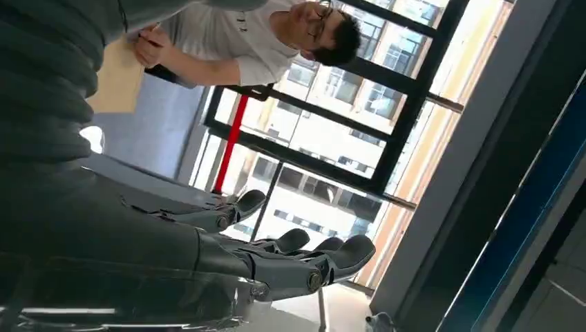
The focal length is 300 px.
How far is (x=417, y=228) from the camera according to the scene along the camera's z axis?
3.600 meters

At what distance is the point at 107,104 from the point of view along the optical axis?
0.690 metres

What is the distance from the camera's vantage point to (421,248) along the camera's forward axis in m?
3.624

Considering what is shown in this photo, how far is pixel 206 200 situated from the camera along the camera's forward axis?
1456 millimetres

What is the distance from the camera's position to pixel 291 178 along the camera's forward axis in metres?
3.951

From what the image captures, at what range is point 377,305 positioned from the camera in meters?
3.711

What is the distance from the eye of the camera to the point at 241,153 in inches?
156.93

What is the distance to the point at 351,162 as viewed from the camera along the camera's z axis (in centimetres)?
385.8

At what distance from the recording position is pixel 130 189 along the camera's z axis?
4.453 feet
